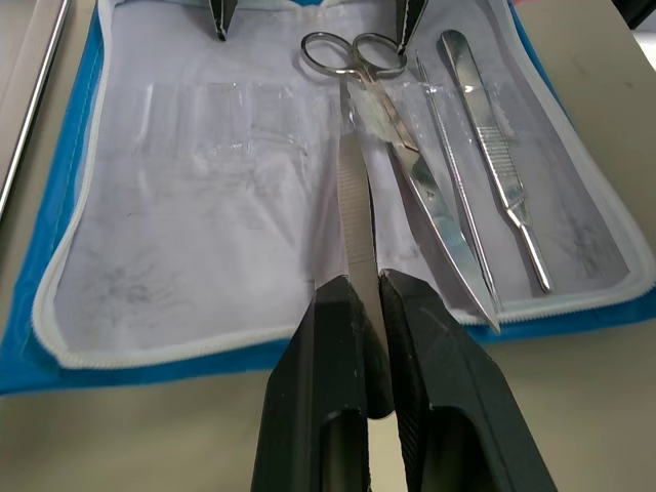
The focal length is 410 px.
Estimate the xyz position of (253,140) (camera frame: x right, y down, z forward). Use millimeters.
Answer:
(-26, -36, 139)

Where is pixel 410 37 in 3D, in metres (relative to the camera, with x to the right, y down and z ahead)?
(0.033, -0.085, 0.164)

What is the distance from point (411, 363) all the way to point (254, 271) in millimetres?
64

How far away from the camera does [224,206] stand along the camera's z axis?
0.416 feet

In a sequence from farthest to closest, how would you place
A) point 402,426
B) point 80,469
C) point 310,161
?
1. point 310,161
2. point 80,469
3. point 402,426

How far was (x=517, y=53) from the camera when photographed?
160 millimetres

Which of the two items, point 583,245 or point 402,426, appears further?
point 583,245

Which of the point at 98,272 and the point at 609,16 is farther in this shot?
the point at 609,16

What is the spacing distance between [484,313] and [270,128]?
9.2 cm

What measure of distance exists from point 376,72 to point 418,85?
17 mm

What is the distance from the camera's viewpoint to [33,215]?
0.13 m

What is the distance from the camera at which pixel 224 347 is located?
0.342 ft

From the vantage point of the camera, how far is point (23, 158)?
143 mm

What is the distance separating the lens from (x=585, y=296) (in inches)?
4.42

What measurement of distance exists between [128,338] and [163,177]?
2.12 inches

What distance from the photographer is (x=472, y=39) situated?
165mm

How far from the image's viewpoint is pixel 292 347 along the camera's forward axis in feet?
0.23

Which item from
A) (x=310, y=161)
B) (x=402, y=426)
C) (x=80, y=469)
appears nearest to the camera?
(x=402, y=426)

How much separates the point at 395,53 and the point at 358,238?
0.313 ft

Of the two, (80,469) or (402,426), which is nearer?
(402,426)

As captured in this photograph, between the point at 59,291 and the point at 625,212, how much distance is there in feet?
0.56

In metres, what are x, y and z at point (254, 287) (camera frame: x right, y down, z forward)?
(-0.021, 0.011, 0.114)

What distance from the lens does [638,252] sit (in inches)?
4.66
